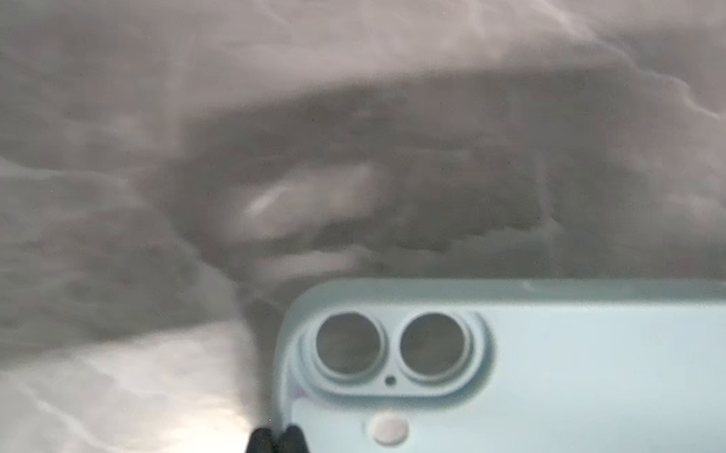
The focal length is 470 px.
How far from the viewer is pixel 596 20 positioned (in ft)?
0.47

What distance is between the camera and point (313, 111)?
116mm

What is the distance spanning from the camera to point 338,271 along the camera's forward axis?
0.13 metres

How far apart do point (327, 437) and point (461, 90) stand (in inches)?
3.53

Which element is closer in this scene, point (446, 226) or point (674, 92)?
point (446, 226)

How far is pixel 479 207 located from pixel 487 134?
1.9cm

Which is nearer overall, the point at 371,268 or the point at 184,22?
the point at 184,22

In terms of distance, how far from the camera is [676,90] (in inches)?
6.35

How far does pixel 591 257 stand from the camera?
0.529 feet

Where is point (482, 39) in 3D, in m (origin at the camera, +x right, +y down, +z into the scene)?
(0.031, -0.048, 0.131)

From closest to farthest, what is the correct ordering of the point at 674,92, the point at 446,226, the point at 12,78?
the point at 12,78 → the point at 446,226 → the point at 674,92

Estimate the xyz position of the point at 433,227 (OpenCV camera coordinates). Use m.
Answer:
(0.018, 0.000, 0.136)

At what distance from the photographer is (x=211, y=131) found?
107 millimetres

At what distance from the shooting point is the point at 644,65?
0.507 ft

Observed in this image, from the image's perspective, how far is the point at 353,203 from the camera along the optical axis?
4.93 inches

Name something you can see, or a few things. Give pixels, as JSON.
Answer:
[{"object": "blue case", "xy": [650, 415]}]
